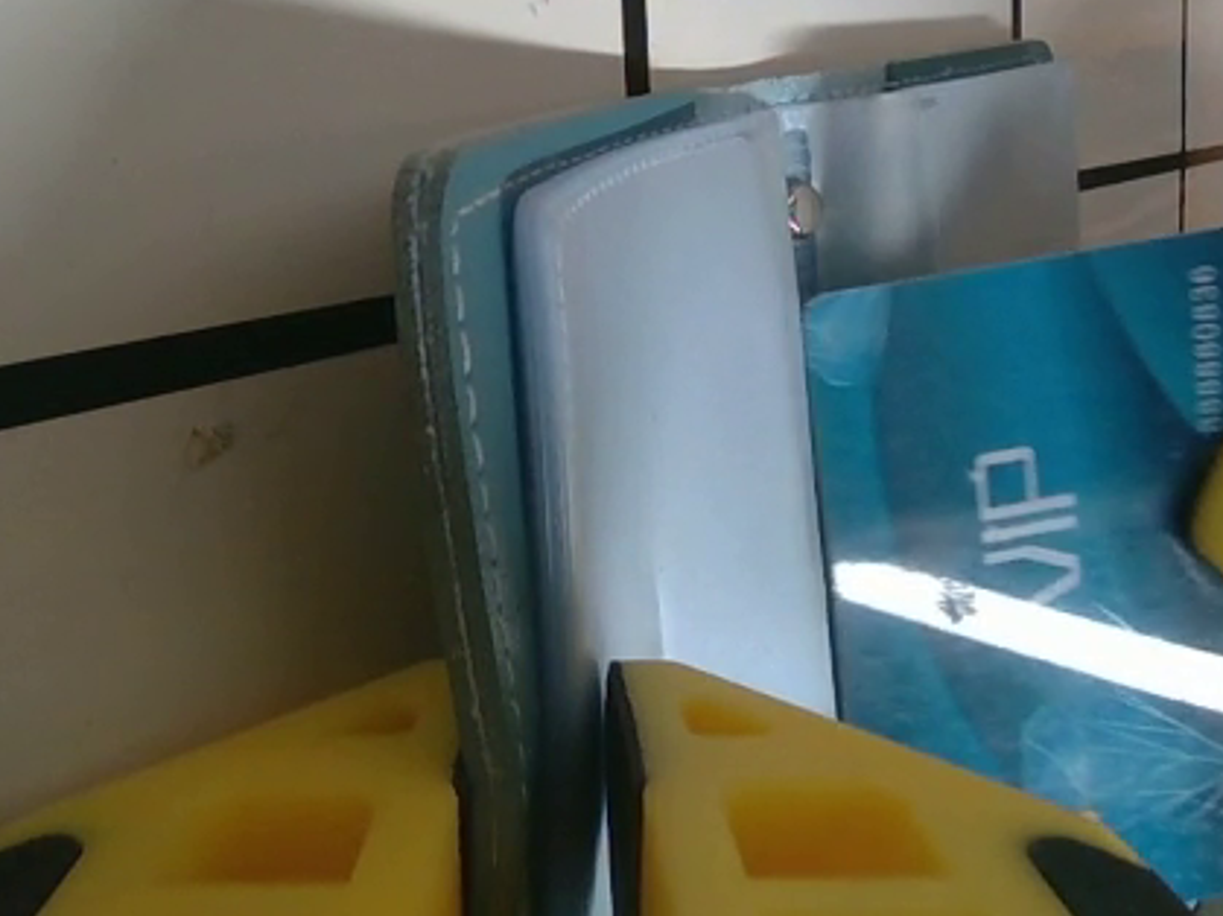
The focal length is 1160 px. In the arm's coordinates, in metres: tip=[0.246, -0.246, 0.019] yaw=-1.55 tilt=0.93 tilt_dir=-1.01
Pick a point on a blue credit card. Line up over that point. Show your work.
Blue credit card: pixel (1028, 462)
Where the gripper would land: (458, 679)
Offset right in the image ≈ 0.068 m
Offset up in the image ≈ 0.014 m
Image right, in the arm's axes = (cos(yaw), sin(yaw)) = (cos(-1.55), sin(-1.55)) = (0.021, -1.000)
Image up, in the arm's axes = (-sin(yaw), cos(yaw)) = (1.000, 0.021)
Move = offset right * image right + offset up * image up = 0.068 * (0.021, -1.000) + 0.014 * (1.000, 0.021) = (0.015, -0.068) m
Target = tip + move = (0.246, -0.246) + (0.015, -0.068) = (0.261, -0.314) m
Distance to move = sqrt(0.015^2 + (-0.068)^2) = 0.070 m
Lined up before moving (within 0.02 m)? 0.070 >= 0.02, so no
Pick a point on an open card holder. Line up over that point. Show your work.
Open card holder: pixel (655, 406)
Where the gripper would land: (458, 679)
Offset right in the image ≈ 0.011 m
Offset up in the image ≈ 0.025 m
Image right, in the arm's axes = (cos(yaw), sin(yaw)) = (cos(-1.55), sin(-1.55)) = (0.021, -1.000)
Image up, in the arm's axes = (-sin(yaw), cos(yaw)) = (1.000, 0.021)
Move = offset right * image right + offset up * image up = 0.011 * (0.021, -1.000) + 0.025 * (1.000, 0.021) = (0.025, -0.010) m
Target = tip + move = (0.246, -0.246) + (0.025, -0.010) = (0.271, -0.256) m
Distance to move = sqrt(0.025^2 + (-0.010)^2) = 0.027 m
Lined up before moving (within 0.02 m)? 0.027 >= 0.02, so no
